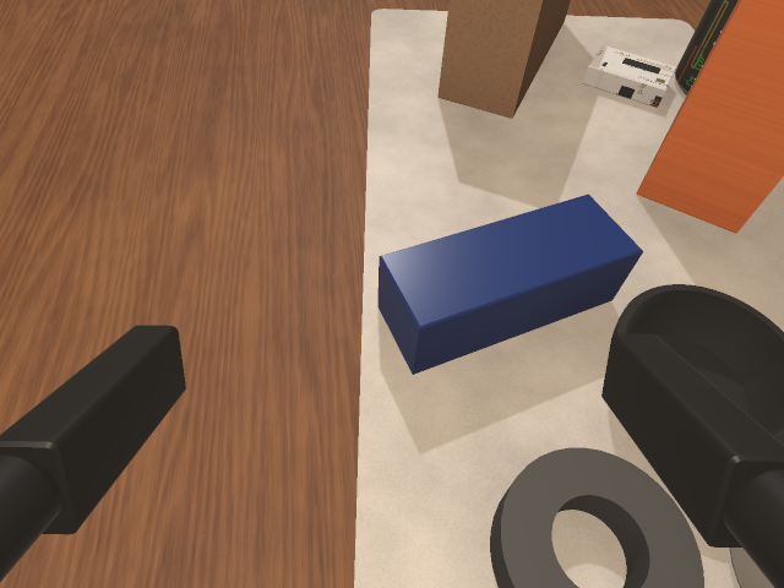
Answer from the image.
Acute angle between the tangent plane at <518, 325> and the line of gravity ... 0 deg
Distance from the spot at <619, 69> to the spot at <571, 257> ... 22.1 centimetres
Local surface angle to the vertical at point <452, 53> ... 0 deg
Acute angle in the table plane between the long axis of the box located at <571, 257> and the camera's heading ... 64 deg
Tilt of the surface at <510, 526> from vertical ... 90 deg
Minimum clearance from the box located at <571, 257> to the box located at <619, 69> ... 16.5 centimetres
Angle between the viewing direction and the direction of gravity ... 37 deg
